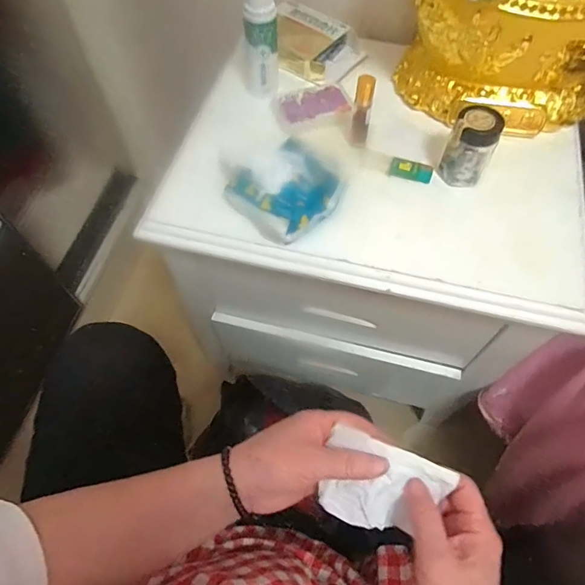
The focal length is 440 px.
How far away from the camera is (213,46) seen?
104.4 centimetres

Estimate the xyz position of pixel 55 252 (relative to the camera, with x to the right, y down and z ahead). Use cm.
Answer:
(-57.4, -9.7, 107.3)

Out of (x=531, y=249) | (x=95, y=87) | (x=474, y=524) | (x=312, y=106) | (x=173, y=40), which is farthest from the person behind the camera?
(x=173, y=40)

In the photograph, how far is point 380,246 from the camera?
0.481 metres

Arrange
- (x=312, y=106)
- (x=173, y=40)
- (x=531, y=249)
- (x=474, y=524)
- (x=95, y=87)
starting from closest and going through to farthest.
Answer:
(x=474, y=524) < (x=531, y=249) < (x=312, y=106) < (x=95, y=87) < (x=173, y=40)

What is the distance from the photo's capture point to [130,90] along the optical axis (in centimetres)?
92.0

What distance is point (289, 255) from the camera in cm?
46.8

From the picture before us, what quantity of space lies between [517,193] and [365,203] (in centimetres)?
16.6

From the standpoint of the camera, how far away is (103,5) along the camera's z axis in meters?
0.757

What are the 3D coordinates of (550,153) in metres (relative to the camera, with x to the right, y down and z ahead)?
(0.301, -0.163, 0.519)

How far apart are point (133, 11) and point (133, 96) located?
15.8cm

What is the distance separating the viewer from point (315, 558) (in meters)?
0.494

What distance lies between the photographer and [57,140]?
88.0 centimetres

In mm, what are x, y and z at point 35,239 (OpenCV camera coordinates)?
(-590, -123, 1018)

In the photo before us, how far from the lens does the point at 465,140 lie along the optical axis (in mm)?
446

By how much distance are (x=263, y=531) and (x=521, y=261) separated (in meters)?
0.418

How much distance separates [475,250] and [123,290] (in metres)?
0.805

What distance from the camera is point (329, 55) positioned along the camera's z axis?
23.94 inches

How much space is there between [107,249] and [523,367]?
0.800 m

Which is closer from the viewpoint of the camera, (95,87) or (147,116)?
(95,87)

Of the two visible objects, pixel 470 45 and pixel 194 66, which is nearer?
pixel 470 45

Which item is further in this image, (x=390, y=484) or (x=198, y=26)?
(x=198, y=26)
